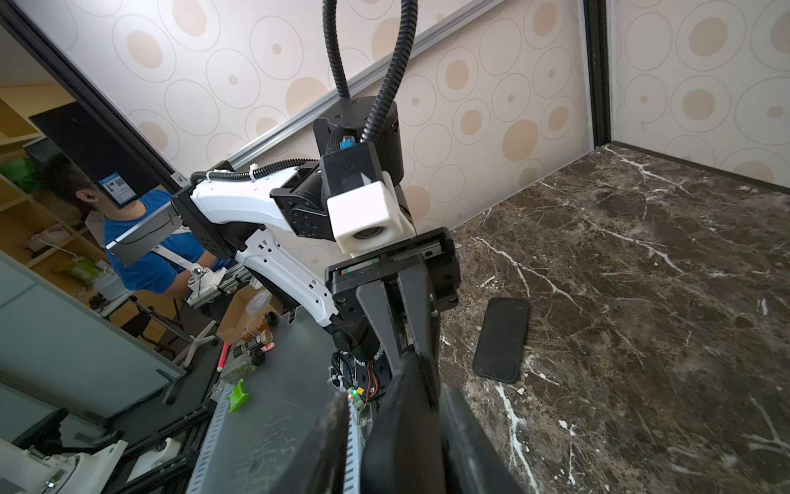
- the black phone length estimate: 6 in.
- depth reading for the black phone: 19 in.
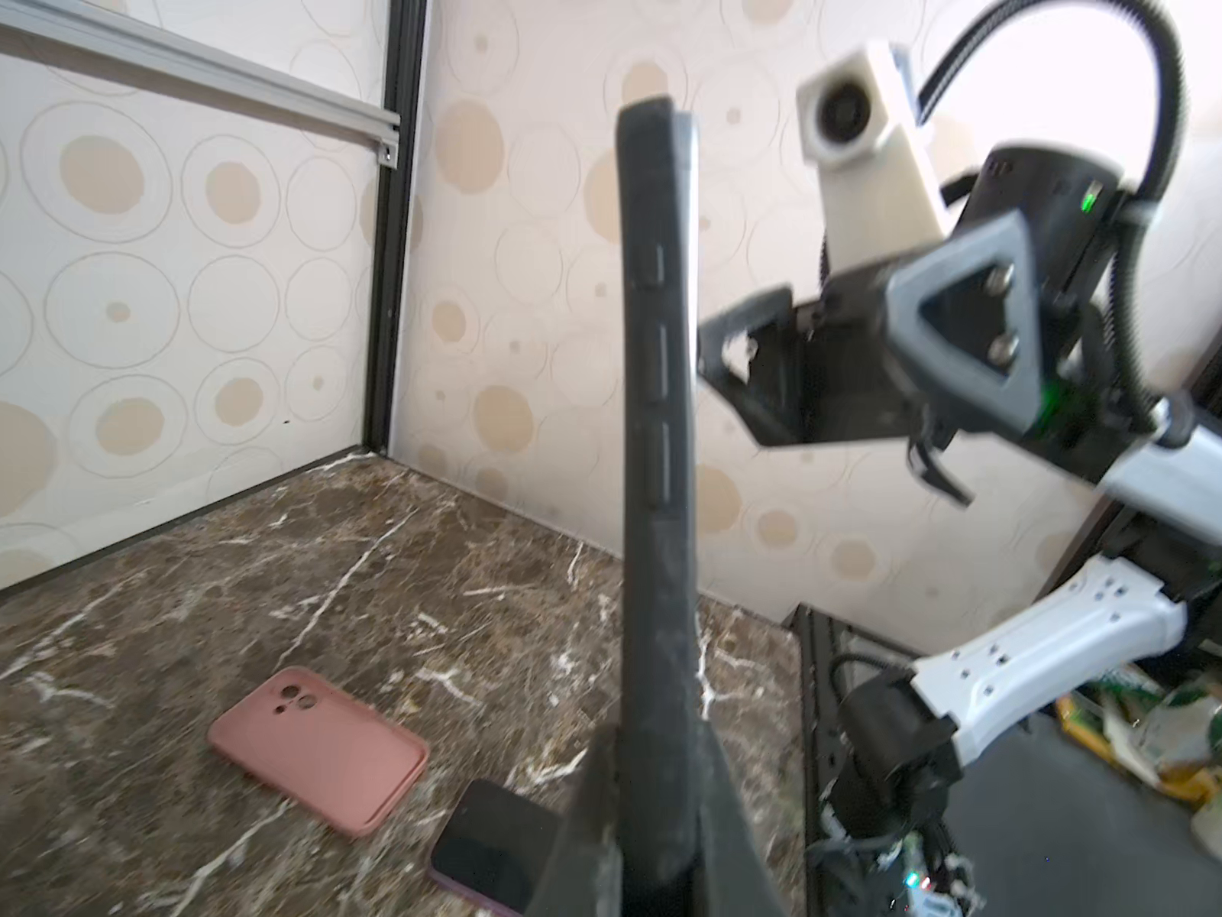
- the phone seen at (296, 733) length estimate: 6 in.
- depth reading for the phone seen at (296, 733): 16 in.
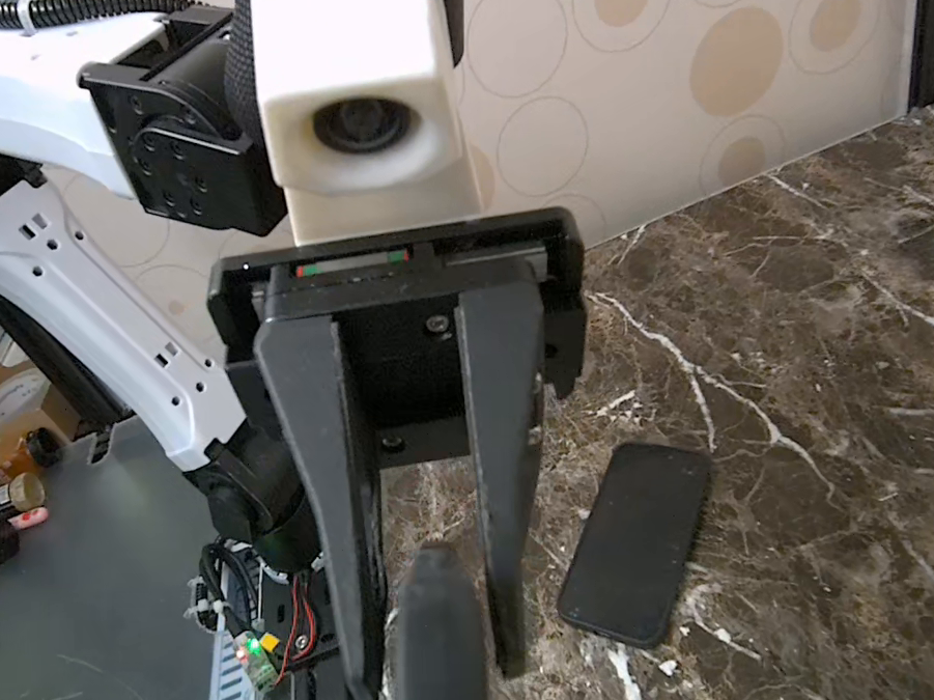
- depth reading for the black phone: 19 in.
